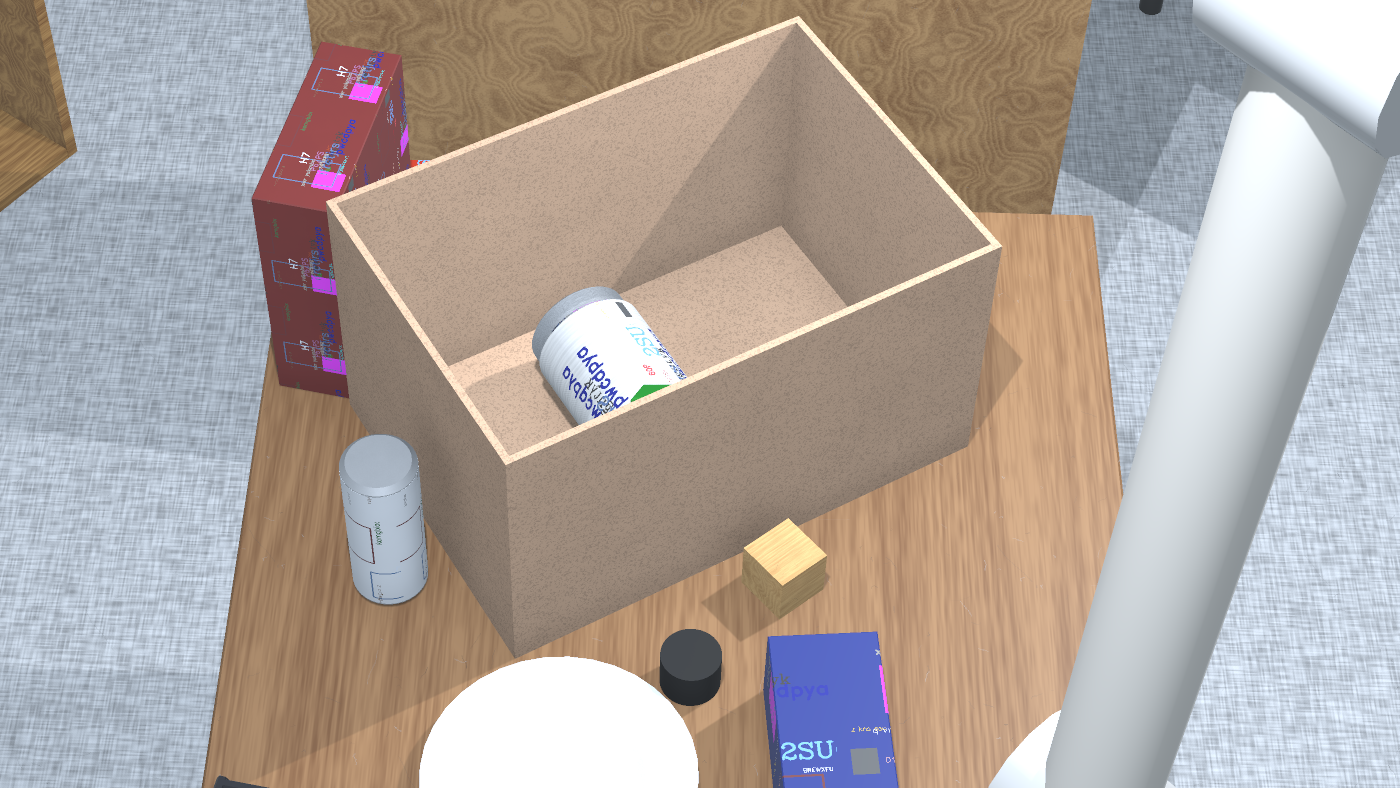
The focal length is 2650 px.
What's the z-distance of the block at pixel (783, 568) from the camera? 1.84 meters
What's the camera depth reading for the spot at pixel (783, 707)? 1.74 meters
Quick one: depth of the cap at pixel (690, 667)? 1.79 meters
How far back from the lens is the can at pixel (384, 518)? 1.78 meters
